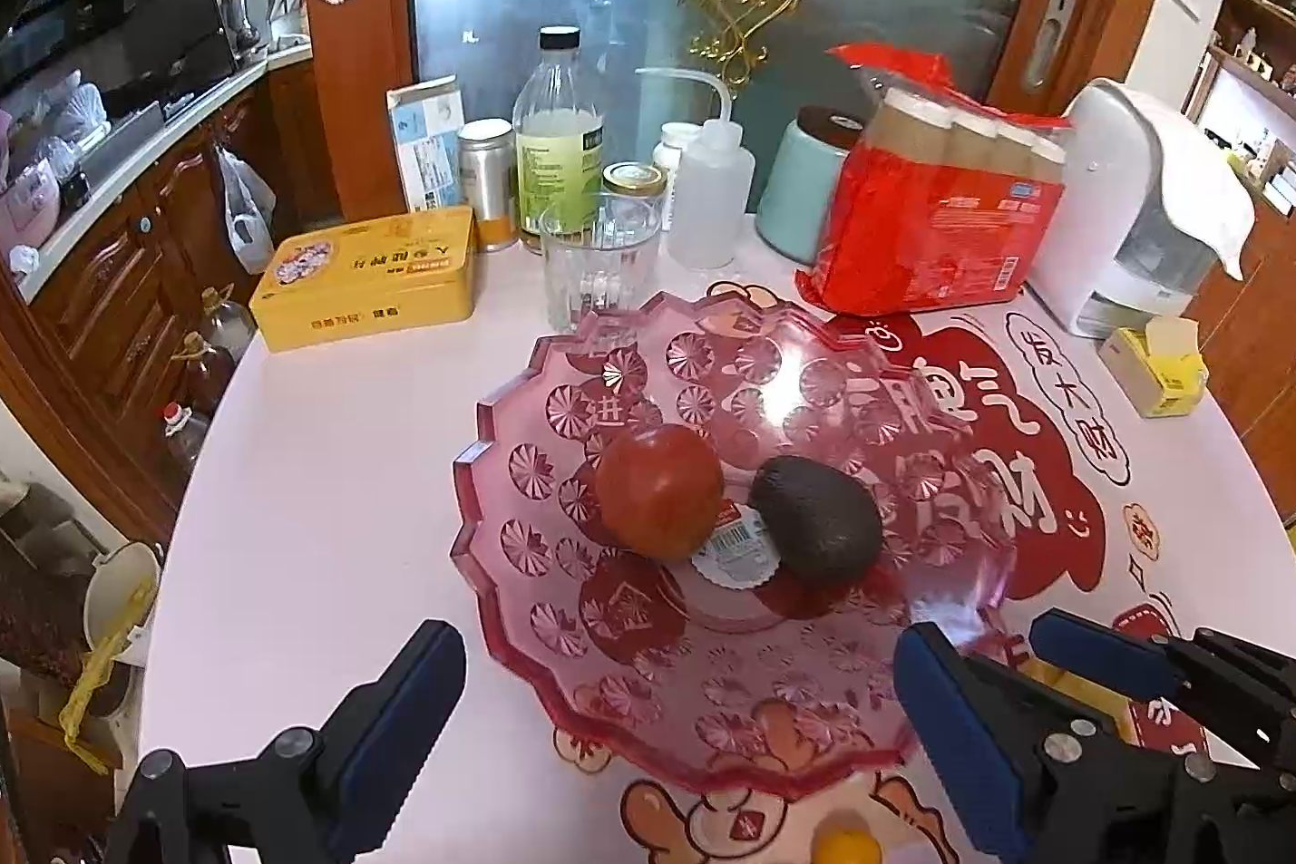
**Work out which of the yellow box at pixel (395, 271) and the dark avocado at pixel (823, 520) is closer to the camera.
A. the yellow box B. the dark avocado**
B

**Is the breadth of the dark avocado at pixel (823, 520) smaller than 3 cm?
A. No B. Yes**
A

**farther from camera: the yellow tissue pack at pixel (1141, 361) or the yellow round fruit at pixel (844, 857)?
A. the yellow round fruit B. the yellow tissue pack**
B

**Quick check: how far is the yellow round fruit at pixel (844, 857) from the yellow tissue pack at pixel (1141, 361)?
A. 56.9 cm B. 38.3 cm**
A

